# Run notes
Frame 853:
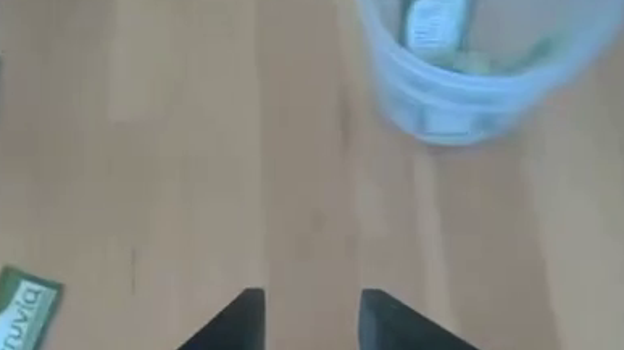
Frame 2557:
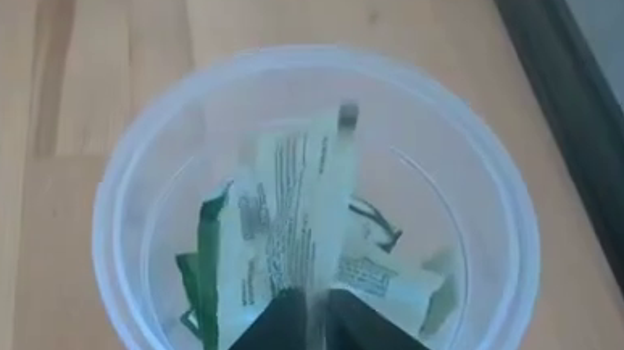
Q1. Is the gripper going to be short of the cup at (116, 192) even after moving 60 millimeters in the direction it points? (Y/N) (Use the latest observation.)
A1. N

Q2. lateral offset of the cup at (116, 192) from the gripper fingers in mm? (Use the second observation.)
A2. 46 millimeters left

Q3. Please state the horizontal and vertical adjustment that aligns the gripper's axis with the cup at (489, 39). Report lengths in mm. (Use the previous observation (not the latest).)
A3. 113 millimeters right, 58 millimeters up

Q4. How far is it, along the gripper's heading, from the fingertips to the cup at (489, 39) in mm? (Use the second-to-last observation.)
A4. 203 millimeters

